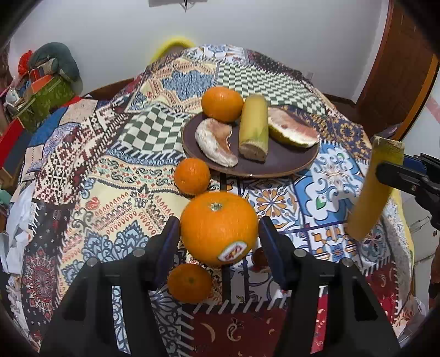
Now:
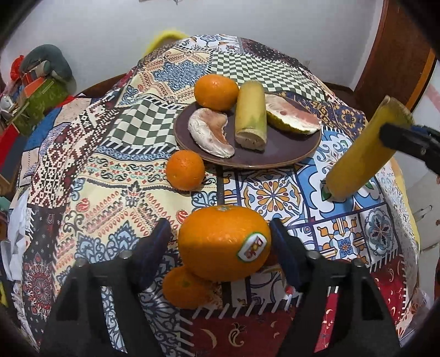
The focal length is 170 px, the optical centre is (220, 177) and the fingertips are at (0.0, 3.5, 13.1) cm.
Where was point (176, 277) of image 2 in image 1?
[181, 274]
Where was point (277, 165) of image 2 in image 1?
[276, 175]
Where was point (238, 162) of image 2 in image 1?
[241, 171]
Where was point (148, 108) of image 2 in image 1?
[157, 116]
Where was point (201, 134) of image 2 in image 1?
[208, 143]
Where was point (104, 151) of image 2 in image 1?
[114, 154]
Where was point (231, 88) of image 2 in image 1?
[236, 101]
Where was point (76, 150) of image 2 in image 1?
[86, 150]
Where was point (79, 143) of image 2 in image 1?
[89, 144]
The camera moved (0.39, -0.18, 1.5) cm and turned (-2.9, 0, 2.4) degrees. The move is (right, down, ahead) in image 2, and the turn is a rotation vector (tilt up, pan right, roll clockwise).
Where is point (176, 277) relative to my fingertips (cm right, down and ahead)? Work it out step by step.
In image 1: (181, 274)
Lens distortion: too large to triangulate
Depth by eye: about 9.7 cm
Right of the camera: about -3.0 cm
Down from the camera: about 6.7 cm
Offset = (right, down, depth) - fingertips = (-3.0, 6.7, 9.7) - (0.0, 3.5, 13.1) = (-3.0, 3.2, -3.4) cm
Between the fingers? no
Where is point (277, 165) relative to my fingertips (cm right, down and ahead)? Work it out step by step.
In image 1: (276, 175)
Lens distortion: small
Without the rotation = (276, 175) rotated by (2.9, 0, -2.4) degrees = (276, 164)
Parallax in x = 276 - 277 = -1 px, too small to triangulate
Depth by eye: about 14.8 cm
Right of the camera: about 5.2 cm
Down from the camera: about -1.1 cm
Offset = (right, down, depth) - fingertips = (5.2, -1.1, 14.8) - (0.0, 3.5, 13.1) = (5.2, -4.6, 1.7) cm
Between the fingers? no
